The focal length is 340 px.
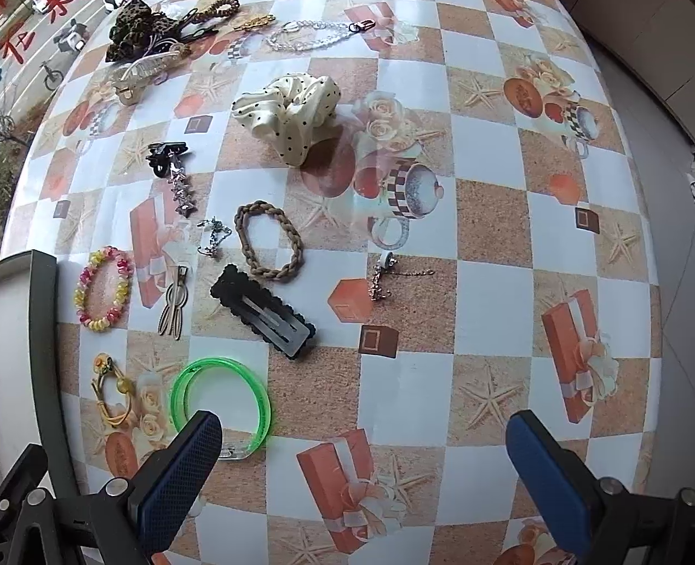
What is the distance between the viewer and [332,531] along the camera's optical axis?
0.659ft

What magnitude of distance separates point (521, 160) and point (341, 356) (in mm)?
219

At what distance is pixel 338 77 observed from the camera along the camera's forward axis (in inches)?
10.63

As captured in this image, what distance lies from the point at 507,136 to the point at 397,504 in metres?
0.31

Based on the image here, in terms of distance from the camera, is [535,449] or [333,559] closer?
[535,449]

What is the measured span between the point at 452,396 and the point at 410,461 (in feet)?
0.18

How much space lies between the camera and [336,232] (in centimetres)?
24.2

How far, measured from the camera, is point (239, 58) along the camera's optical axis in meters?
0.28

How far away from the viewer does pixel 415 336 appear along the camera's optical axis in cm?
22.6

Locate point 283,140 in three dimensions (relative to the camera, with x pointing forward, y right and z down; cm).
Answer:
(21.9, -4.5, -10.0)

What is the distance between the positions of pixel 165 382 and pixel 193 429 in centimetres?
16.9

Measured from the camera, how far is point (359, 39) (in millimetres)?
280

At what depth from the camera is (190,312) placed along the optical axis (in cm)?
23.6

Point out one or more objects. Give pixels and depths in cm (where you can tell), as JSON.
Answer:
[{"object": "polka-dot scrunchie", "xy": [292, 108], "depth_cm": 21.3}, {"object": "black snap clip", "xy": [261, 314], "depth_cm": 22.9}, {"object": "braided brown tie", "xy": [269, 249]}]

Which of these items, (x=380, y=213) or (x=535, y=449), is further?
(x=380, y=213)

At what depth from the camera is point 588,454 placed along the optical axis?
0.20 m

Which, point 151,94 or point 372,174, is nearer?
point 372,174

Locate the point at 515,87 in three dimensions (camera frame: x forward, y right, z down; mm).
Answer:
(263, 160, -199)
